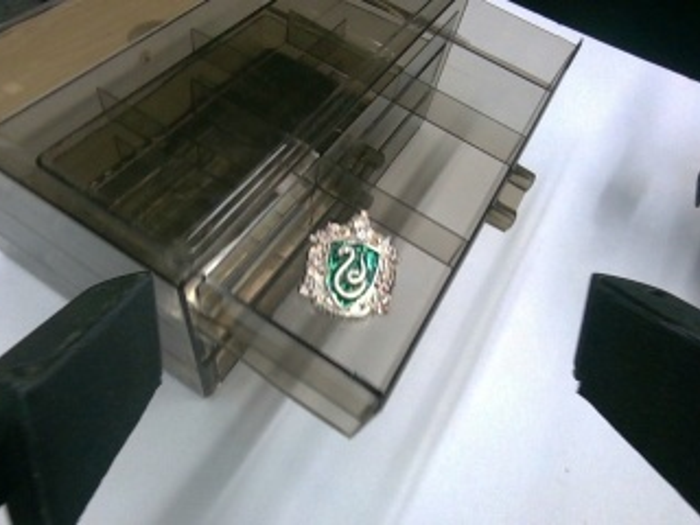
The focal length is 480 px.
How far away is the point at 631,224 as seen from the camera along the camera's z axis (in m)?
0.328

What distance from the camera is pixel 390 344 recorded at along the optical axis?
0.251 metres

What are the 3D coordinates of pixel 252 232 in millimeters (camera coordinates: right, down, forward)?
(-34, -10, 166)

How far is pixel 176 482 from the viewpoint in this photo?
0.196 metres

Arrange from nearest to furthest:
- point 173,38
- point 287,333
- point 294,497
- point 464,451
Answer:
point 287,333, point 294,497, point 464,451, point 173,38

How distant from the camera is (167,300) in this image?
141mm

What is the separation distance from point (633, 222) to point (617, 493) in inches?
7.12

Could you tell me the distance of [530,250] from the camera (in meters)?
0.302

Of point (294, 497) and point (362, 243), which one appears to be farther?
point (294, 497)

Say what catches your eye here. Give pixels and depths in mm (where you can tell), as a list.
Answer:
- silver-and-green crest badge (351,265): 170 mm
- smoky translucent organiser box (224,132)

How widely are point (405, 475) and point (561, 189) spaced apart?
0.225 m

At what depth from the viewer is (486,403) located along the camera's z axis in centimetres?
24.3

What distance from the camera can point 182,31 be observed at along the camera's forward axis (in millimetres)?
258

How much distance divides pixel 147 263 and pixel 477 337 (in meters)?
0.186

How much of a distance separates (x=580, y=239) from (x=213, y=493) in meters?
0.263

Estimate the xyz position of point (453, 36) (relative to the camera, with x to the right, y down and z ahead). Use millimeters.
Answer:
(60, -132, 279)

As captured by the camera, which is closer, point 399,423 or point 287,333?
point 287,333

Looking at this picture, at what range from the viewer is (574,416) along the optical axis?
0.247 metres
